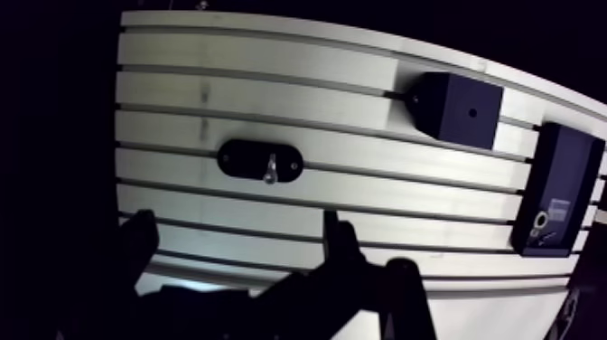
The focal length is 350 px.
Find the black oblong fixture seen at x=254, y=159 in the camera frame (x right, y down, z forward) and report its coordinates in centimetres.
-5.4, -2.3, 40.8
